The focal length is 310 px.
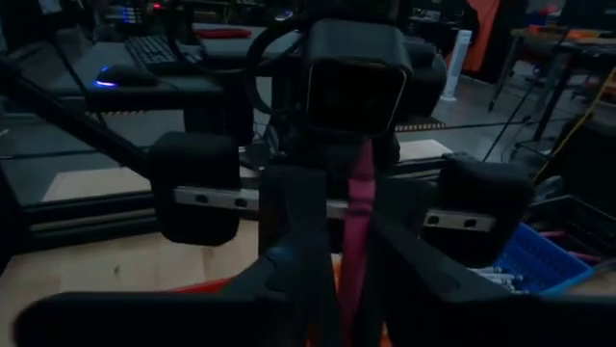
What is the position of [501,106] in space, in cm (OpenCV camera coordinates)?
(255.0, -91.2, 415.3)

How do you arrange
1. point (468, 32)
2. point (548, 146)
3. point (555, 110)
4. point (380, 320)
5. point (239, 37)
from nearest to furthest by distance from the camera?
point (380, 320), point (239, 37), point (548, 146), point (555, 110), point (468, 32)

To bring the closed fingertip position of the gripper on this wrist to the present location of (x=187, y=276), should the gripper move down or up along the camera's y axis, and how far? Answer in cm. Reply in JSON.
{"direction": "down", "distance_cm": 9.3}

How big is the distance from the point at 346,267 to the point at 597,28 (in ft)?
10.393

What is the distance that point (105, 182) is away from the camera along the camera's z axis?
47.3 cm

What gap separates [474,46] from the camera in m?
4.626

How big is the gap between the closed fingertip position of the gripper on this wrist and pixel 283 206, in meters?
0.038

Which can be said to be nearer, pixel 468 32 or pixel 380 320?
pixel 380 320

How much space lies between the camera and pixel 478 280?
62 mm

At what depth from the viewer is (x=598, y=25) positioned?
223.9 centimetres

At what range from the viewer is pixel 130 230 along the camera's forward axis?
0.381 m

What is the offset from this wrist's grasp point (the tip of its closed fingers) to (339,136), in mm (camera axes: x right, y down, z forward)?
(4, -39, 59)

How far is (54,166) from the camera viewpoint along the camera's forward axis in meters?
2.108

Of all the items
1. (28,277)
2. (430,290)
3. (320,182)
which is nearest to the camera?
(430,290)

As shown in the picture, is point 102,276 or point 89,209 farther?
point 89,209

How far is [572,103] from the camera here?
10.260ft

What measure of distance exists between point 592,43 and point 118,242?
336.6 cm

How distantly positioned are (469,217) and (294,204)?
0.094 metres

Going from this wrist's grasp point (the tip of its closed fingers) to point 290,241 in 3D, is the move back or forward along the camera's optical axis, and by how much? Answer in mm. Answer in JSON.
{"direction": "back", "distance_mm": 26}

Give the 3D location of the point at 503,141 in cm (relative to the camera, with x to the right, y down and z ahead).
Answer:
(196.4, -34.2, 316.9)

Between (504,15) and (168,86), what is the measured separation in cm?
506.4

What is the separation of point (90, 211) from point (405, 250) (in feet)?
1.447

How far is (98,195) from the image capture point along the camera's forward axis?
1.464 feet

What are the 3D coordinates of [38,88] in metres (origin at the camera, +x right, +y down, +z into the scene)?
(-0.247, -0.078, 0.279)

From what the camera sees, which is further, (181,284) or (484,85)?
(484,85)

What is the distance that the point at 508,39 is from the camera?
427.5cm

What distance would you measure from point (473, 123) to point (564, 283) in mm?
3660
